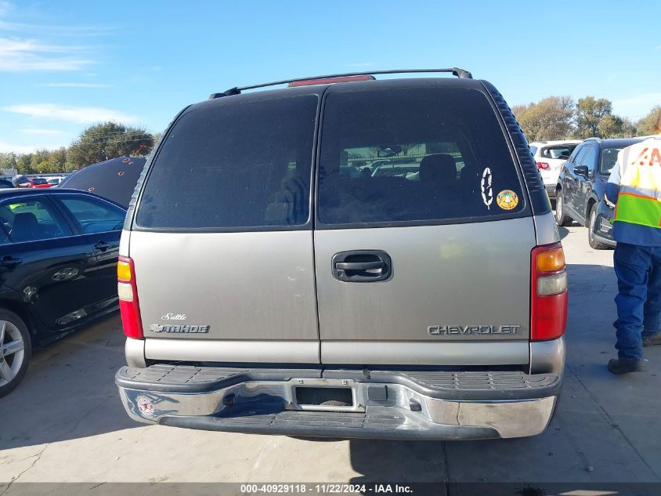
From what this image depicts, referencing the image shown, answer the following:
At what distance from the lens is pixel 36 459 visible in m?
3.35

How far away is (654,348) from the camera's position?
182 inches

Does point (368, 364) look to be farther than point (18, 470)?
No

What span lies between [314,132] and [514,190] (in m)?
1.00

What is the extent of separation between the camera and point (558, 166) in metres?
12.8

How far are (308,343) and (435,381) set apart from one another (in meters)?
0.62

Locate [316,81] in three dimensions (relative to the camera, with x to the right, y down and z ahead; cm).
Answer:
(-8, -97, 300)

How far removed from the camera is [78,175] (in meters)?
10.4

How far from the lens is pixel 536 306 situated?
2282 millimetres

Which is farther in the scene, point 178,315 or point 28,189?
point 28,189

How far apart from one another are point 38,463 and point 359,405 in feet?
7.56

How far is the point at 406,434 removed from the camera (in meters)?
2.25

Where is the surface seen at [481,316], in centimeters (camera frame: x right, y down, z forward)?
(68, 31, 231)

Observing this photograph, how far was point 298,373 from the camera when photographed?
96.6 inches

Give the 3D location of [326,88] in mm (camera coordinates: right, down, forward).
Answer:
(-23, -849, 2734)

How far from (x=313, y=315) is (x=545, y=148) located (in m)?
12.9

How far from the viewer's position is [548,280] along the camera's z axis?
229 centimetres

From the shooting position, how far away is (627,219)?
3.95m

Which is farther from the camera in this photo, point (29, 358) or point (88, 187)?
point (88, 187)

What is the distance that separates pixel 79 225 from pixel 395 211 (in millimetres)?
4119

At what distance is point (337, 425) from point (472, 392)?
2.02 ft

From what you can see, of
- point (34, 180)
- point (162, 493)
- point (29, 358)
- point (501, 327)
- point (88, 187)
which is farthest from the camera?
point (34, 180)

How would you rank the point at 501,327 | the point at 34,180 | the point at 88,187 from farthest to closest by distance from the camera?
the point at 34,180, the point at 88,187, the point at 501,327
